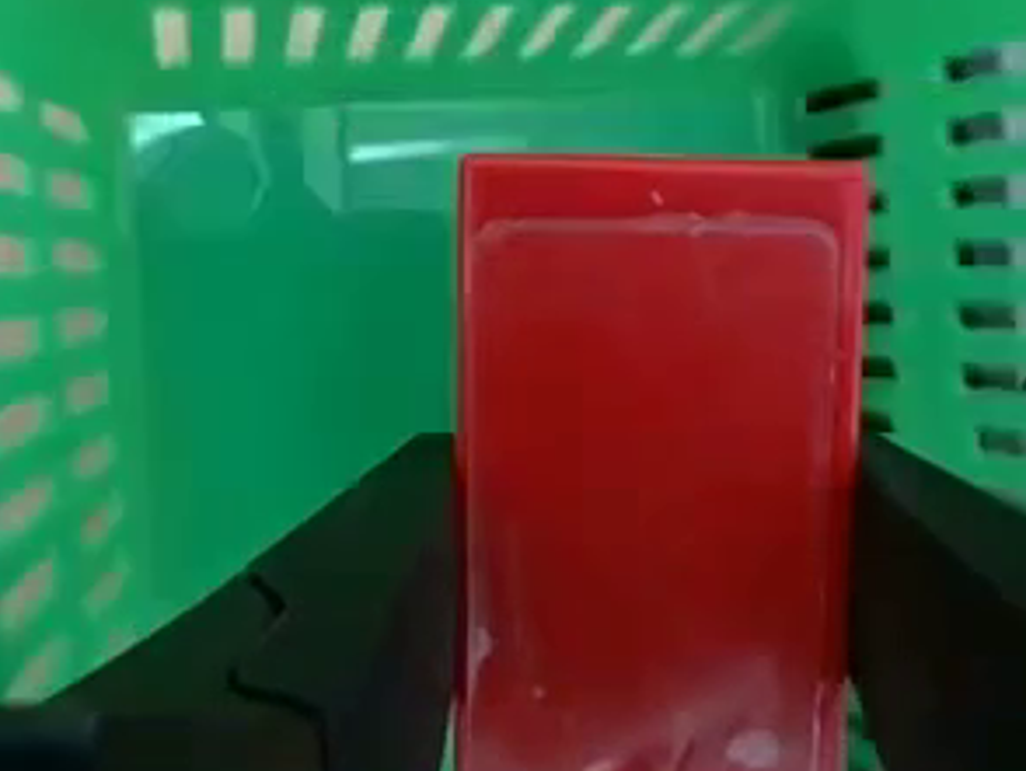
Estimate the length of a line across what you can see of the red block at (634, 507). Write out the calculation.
True size ≈ 3.2 cm
Edge pixels: (463, 506), (847, 509)
Size in the image = √((847 − 463)² + (509 − 506)²) = 384 px
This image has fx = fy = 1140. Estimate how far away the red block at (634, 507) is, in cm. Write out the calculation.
Depth = focal length × true size / size in the image = 1140 × 3.2 / 384 = 9.5 cm
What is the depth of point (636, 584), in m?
0.093
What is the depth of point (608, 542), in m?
0.092
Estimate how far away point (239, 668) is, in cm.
6.3
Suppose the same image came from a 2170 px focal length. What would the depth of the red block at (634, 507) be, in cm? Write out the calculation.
Depth = focal length × true size / size in the image = 2170 × 3.2 / 384 = 18.1 cm
